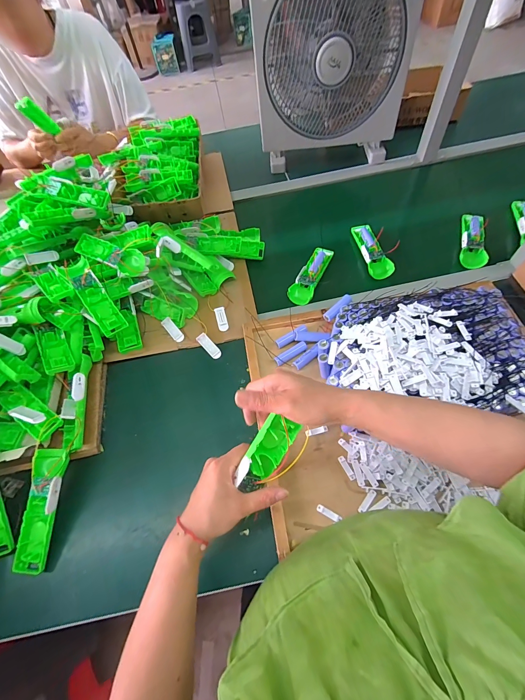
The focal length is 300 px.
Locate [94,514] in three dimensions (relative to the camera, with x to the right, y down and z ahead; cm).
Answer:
(-26.6, 26.1, 47.6)

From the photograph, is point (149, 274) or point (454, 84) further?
point (454, 84)

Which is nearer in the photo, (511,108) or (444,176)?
(444,176)

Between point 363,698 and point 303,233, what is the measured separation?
1061 mm

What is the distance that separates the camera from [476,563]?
0.730 feet

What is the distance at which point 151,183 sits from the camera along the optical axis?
0.74m

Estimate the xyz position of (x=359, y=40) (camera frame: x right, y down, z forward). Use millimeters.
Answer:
(234, -745, 720)

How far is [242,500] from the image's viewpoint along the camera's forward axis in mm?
333

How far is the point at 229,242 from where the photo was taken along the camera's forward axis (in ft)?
2.19

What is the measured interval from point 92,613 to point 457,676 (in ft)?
1.47

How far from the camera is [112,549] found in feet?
1.46

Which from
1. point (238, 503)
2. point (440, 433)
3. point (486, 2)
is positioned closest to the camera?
point (440, 433)

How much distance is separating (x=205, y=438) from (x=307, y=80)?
2.900 ft

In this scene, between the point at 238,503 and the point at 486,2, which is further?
the point at 486,2

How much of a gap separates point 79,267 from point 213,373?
319 mm

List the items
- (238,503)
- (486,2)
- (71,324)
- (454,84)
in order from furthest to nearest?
(454,84)
(486,2)
(71,324)
(238,503)

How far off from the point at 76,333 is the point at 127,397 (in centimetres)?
14.9

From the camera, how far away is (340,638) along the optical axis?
224 millimetres

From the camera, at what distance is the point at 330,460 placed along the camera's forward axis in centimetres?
47.3

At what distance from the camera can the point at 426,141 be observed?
2.707 ft

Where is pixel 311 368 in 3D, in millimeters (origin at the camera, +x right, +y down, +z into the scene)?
(90, 34, 549)

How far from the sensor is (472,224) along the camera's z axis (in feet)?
2.22

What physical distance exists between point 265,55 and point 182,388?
0.82m
